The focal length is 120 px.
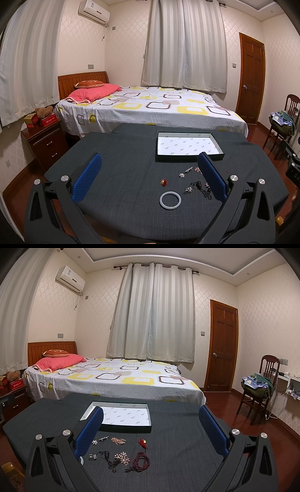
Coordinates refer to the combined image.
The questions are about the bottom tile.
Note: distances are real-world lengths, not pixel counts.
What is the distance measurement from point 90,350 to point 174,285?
2.189m

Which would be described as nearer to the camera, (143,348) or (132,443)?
(132,443)

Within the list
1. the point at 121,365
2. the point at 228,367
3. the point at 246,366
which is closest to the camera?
the point at 121,365

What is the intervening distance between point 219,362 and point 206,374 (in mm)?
410

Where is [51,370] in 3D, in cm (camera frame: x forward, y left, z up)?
(101.3, 115.8, 0.6)

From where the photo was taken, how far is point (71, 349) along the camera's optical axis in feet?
6.791

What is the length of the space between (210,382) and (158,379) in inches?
71.79

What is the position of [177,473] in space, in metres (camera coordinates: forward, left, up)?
(0.243, -0.082, -0.310)

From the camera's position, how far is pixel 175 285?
6.237 ft

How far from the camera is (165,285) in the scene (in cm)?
190.9

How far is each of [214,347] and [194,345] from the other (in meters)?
0.490

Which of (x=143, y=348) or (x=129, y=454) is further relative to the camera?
(x=143, y=348)

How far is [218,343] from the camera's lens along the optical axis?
2.167 metres

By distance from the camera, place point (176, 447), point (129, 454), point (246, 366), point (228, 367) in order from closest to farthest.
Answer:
point (129, 454)
point (176, 447)
point (246, 366)
point (228, 367)

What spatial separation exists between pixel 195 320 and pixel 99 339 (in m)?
1.980

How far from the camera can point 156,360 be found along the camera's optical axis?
2211mm

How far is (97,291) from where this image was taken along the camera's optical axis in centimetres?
200.4

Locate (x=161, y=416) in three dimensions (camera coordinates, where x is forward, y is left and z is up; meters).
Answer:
(0.570, -0.056, -0.239)

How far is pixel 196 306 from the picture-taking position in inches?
80.16

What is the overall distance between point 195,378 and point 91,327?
2.421 meters

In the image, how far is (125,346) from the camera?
2132 mm

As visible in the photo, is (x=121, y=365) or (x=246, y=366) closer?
(x=121, y=365)

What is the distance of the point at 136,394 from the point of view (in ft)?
2.704
